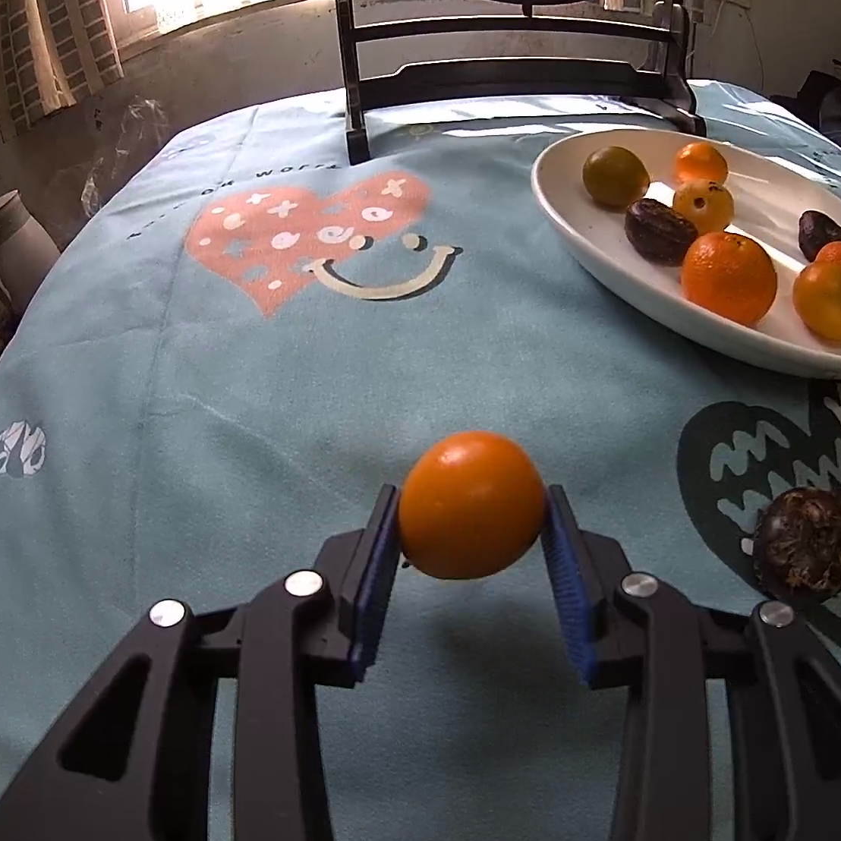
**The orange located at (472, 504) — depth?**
103 millimetres

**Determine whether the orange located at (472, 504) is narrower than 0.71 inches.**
Nope

